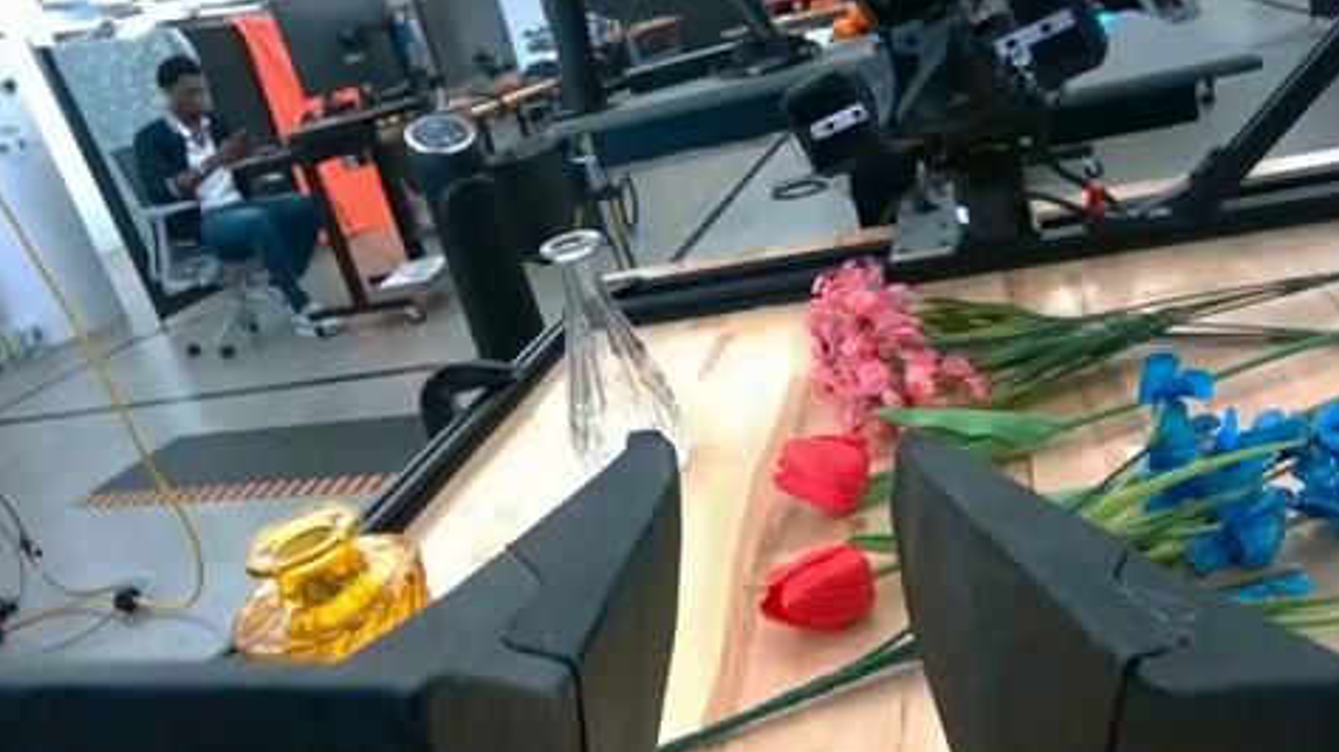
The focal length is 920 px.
The way the yellow vase at (343, 589) must go, vertically in the frame, to land at the red flower at (820, 473) is up.
Measured against the red flower at (820, 473), the yellow vase at (343, 589) falls to the left in the image.
